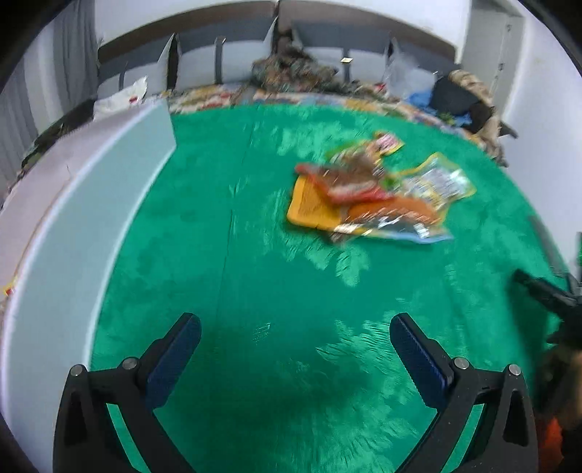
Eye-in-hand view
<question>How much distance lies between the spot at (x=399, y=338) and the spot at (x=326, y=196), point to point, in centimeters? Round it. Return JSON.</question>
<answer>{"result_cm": 16}</answer>
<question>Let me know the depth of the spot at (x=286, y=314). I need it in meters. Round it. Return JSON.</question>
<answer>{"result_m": 0.17}</answer>
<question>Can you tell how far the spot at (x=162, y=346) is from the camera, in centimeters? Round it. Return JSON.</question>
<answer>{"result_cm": 7}</answer>
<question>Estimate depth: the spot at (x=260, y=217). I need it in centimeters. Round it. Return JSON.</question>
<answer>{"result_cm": 23}</answer>
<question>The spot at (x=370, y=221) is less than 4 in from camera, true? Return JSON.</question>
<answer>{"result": false}</answer>
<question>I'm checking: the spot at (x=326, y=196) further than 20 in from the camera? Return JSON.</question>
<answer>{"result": false}</answer>
